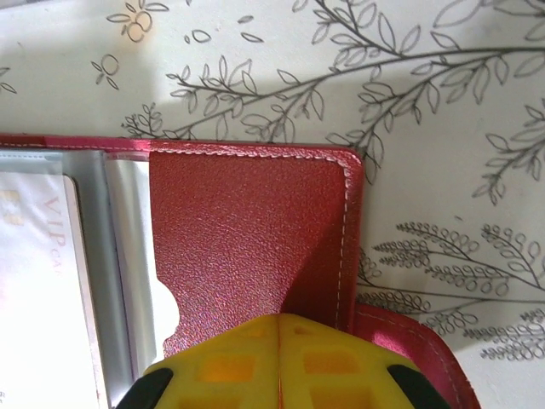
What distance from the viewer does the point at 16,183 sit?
3.96 inches

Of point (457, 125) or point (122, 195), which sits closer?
point (457, 125)

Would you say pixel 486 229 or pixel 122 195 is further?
pixel 122 195

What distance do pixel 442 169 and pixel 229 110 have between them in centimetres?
5.4

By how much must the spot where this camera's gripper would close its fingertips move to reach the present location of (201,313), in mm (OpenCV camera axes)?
(-24, -2, 8)

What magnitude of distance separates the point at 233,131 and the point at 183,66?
0.022 meters

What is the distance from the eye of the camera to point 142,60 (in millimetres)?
92

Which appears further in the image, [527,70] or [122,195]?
[122,195]

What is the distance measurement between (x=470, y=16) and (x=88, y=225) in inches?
4.29

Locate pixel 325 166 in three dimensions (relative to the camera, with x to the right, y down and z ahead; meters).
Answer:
(0.012, -0.009, 0.080)

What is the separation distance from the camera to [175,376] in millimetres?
61

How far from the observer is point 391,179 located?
0.079 m

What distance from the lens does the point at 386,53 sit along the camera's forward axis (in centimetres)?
7.3

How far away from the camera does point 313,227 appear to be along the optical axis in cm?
8.4

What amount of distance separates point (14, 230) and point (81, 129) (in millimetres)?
39

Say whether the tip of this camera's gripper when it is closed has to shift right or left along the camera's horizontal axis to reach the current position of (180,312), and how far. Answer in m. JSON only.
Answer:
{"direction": "left", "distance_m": 0.031}

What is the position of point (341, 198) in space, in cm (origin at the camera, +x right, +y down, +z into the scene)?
(1.6, -0.1, 8.1)

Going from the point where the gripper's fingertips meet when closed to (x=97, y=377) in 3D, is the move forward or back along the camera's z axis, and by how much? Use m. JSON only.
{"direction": "forward", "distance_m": 0.019}

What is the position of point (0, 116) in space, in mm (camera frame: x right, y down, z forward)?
(-96, -31, 115)

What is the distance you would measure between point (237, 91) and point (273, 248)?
0.138ft

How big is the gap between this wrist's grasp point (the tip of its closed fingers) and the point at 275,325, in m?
0.012

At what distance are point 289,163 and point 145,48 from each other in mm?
52

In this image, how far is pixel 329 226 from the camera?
0.272ft

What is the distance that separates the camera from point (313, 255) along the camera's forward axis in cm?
8.6

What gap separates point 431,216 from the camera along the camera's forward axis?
3.07 inches
